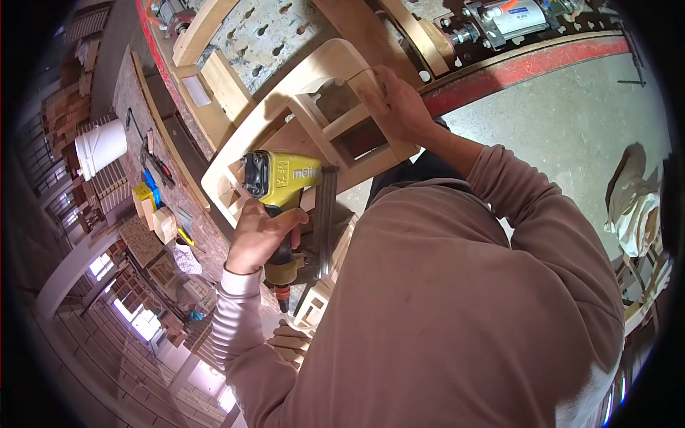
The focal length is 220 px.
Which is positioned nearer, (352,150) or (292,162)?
(292,162)

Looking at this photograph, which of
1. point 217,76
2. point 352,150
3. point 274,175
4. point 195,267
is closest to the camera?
point 274,175

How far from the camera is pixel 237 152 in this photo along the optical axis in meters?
0.450

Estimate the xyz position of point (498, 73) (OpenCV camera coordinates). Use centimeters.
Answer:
(26.8, -23.3, 25.1)

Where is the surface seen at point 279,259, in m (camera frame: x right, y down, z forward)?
(-0.093, 0.075, 0.309)

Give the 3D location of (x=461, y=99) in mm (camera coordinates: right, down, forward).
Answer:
(205, -188, 304)

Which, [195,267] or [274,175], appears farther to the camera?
[195,267]

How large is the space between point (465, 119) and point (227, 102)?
1.085 meters

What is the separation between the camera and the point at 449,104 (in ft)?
1.033

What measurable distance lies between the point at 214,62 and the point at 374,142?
0.556m

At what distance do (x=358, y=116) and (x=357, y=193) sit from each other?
1.070 meters

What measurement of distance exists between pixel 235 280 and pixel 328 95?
0.452 meters

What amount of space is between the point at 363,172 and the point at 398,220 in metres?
0.126

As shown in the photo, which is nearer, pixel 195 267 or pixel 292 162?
pixel 292 162

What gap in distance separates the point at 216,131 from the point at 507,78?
2.404ft

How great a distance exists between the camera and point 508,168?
0.728ft

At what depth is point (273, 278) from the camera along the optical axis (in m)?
0.322

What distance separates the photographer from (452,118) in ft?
3.214

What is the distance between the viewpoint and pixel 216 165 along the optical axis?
0.482 meters

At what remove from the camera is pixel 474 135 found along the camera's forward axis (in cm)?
96.4

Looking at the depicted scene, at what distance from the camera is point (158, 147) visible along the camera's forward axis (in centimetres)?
71.0

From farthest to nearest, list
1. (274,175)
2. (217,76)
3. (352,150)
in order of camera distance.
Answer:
1. (217,76)
2. (352,150)
3. (274,175)

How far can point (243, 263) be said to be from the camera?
0.864ft
